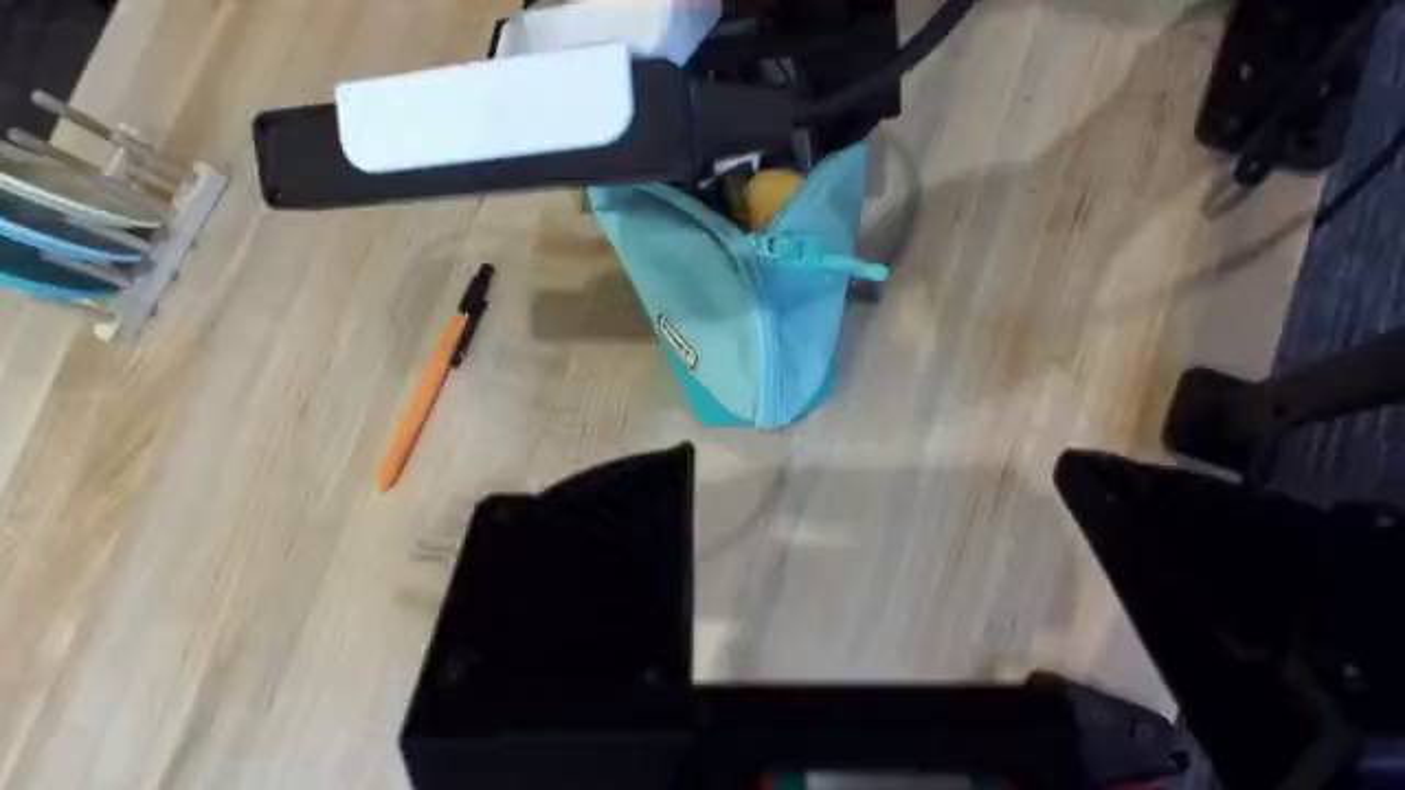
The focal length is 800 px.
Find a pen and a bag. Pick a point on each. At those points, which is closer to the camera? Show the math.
Pen: at (429, 382), depth ≈ 46.9 cm
Bag: at (747, 297), depth ≈ 37.4 cm
Compare the depths: 37.4 < 46.9
Answer: bag
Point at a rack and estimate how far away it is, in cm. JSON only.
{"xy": [172, 249], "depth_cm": 50.5}
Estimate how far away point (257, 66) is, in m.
0.53
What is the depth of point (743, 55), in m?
0.28
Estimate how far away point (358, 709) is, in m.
0.45
